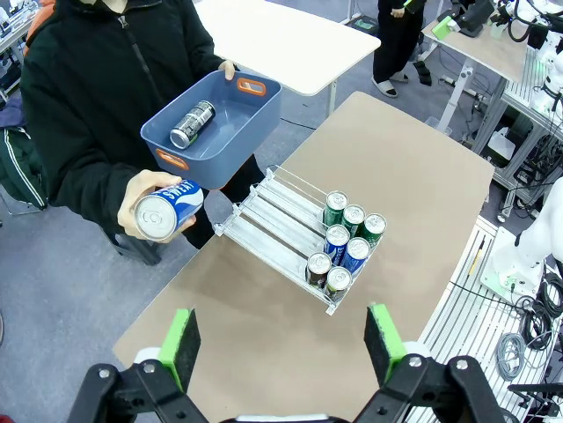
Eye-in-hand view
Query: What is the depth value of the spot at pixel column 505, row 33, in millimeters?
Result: 1501
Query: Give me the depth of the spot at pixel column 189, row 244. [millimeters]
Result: 1819
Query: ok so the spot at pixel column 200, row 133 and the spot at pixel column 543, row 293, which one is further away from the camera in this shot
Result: spot at pixel column 543, row 293
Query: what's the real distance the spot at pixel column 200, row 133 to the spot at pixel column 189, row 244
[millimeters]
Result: 1263
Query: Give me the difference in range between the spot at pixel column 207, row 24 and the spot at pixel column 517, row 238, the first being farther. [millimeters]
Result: 683
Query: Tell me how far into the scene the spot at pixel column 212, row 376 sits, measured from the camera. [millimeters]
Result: 670
